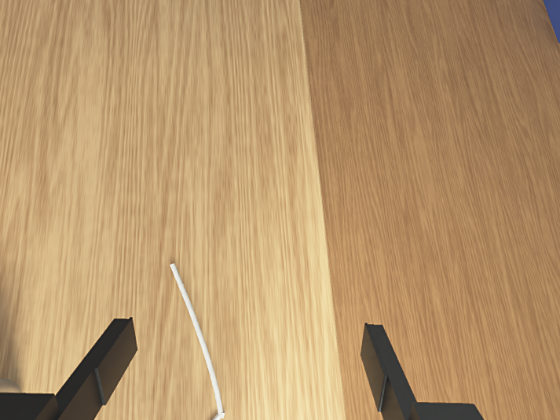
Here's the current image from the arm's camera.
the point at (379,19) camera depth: 1.76m
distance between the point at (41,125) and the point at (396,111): 1.55m
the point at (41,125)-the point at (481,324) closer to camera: the point at (41,125)
